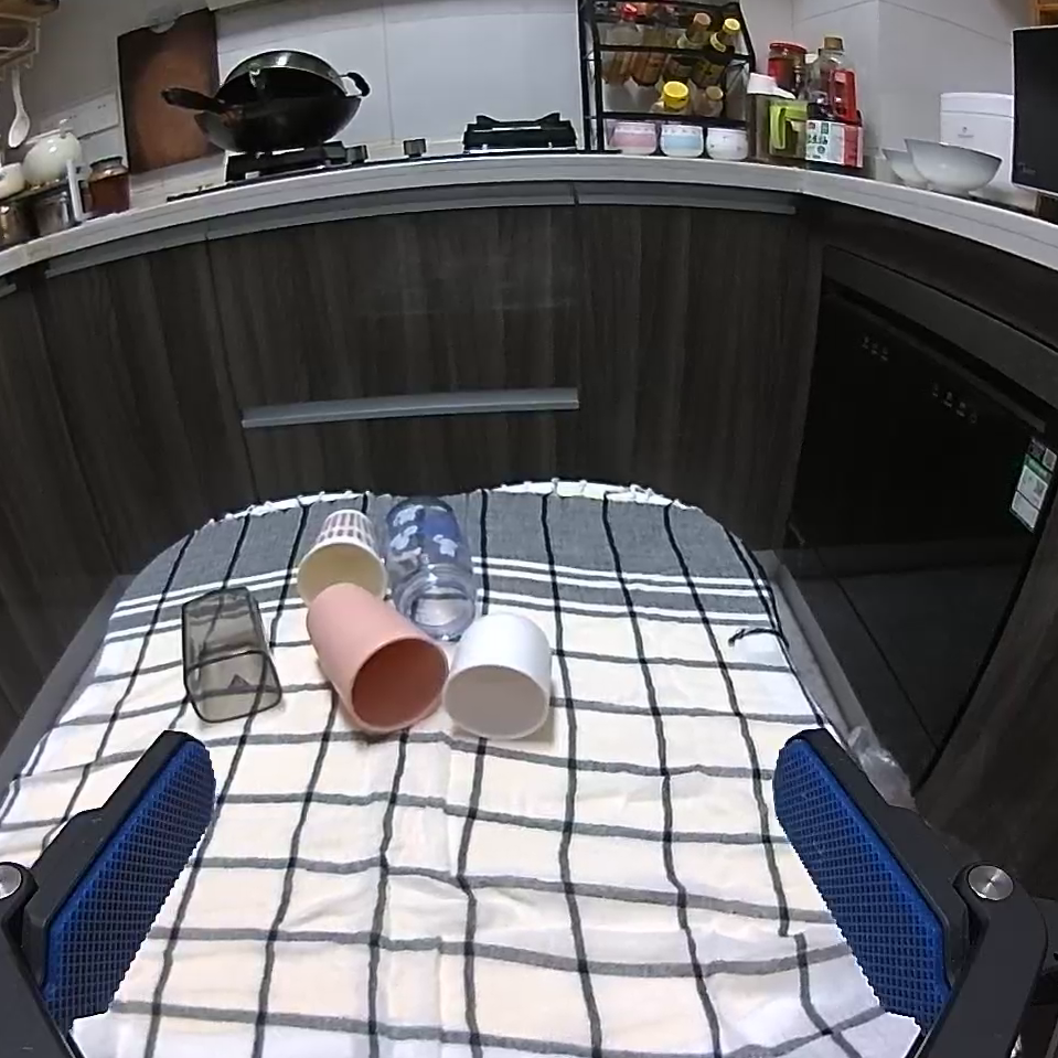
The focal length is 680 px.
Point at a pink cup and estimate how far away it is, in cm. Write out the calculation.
Location: (387, 672)
Opposite edges: (339, 584), (417, 721)
Size in pixels = sqrt((417 - 339)**2 + (721 - 584)**2) = 158 px
Real size ~ 11.2 cm
Distance = focal length * real size / size in pixels = 680 * 11.2 / 158 = 48.2 cm
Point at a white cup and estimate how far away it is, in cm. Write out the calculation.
Location: (498, 682)
Opposite edges: (498, 612), (498, 738)
Size in pixels = 738 - 612 = 126 px
Real size ~ 8.2 cm
Distance = focal length * real size / size in pixels = 680 * 8.2 / 126 = 44.3 cm
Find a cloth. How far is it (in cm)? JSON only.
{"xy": [437, 971], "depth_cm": 29.0}
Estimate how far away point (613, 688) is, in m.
0.462
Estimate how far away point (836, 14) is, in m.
0.874
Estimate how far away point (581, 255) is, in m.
0.968
